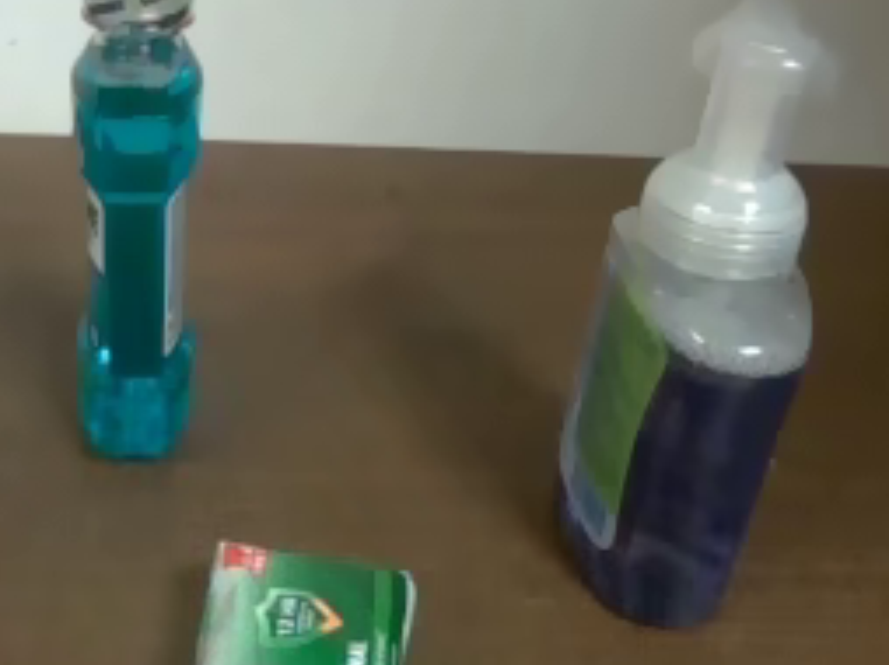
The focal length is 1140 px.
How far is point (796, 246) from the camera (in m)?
0.299
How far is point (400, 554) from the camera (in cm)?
35.5
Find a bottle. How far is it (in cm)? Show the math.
Pixel: (701, 334)
Edge pixels: (602, 284), (809, 335)
Size in pixels = √((809 - 602)² + (335 - 284)²) = 213 px
True size ≈ 5.5 cm
Distance from the camera = focal length × true size / size in pixels = 1140 × 5.5 / 213 = 29.4 cm
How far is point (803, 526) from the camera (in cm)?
38.0
